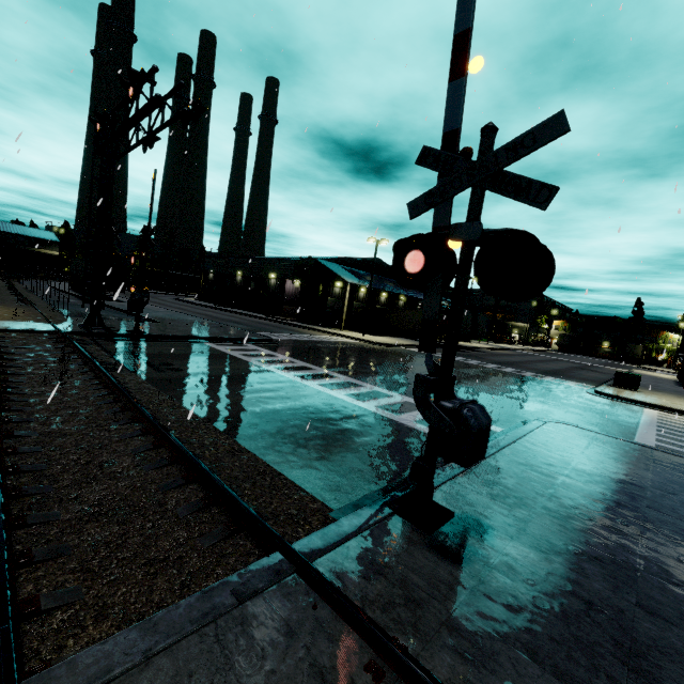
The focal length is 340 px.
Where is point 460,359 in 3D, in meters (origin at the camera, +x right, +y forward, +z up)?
(10.02, 29.03, -1.50)

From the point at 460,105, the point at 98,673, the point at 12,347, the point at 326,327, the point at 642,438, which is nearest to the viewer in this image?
the point at 98,673

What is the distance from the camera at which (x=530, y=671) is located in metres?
2.76

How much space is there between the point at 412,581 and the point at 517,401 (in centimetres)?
1339

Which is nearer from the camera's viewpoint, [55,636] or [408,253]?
[55,636]

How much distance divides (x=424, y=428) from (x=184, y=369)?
327 inches

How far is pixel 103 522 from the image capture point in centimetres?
388

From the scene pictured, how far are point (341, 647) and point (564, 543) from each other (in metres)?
3.51

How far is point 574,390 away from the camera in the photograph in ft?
68.0

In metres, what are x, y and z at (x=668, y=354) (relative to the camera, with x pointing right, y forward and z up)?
(72.02, 75.44, -2.71)

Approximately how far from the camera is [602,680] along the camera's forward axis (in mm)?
2775

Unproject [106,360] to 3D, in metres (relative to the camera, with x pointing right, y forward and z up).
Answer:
(-7.78, 11.30, -0.62)

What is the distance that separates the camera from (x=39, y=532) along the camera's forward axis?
11.7 feet

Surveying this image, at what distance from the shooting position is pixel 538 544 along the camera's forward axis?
14.6ft

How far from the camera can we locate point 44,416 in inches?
253

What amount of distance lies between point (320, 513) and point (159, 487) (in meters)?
2.22

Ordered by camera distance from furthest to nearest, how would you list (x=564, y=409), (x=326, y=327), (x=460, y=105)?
(x=326, y=327)
(x=564, y=409)
(x=460, y=105)

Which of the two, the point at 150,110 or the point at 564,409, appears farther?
the point at 564,409

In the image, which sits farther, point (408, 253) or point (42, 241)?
point (42, 241)

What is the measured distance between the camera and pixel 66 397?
7.57 metres

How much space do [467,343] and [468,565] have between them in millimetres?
50719

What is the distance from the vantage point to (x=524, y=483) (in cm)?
621

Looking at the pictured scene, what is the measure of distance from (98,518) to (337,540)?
2746 mm
